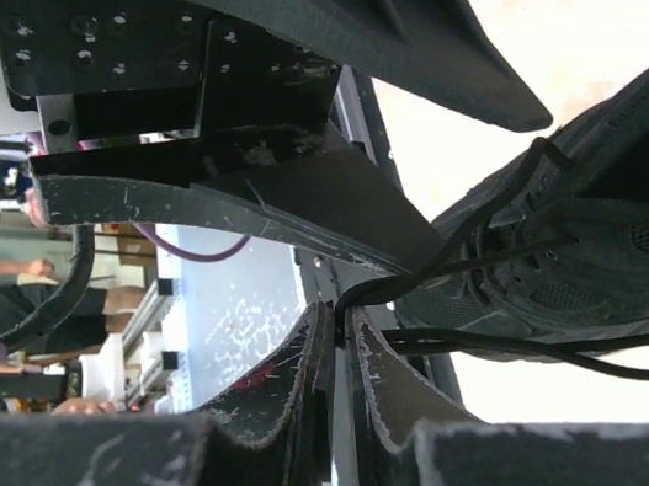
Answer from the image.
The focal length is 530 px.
Point <499, 384> is at a depth of 307 millimeters.
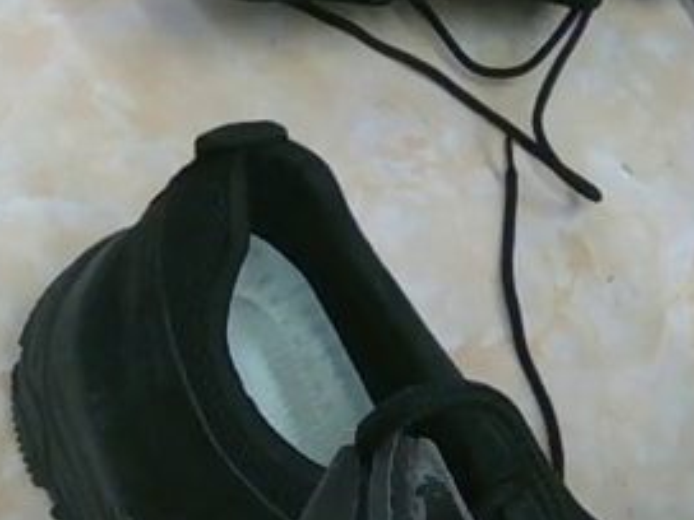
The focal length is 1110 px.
Point <646, 350> is at a depth of 416 millimeters.
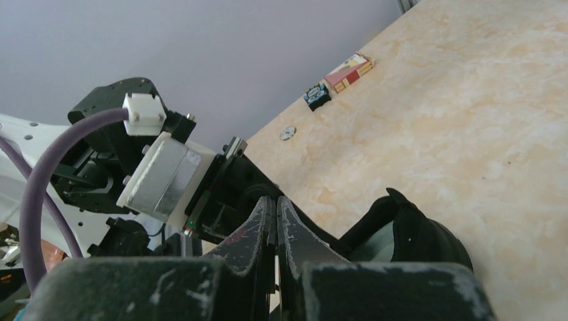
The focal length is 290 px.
Point <136, 65> is at a depth of 623 millimeters.
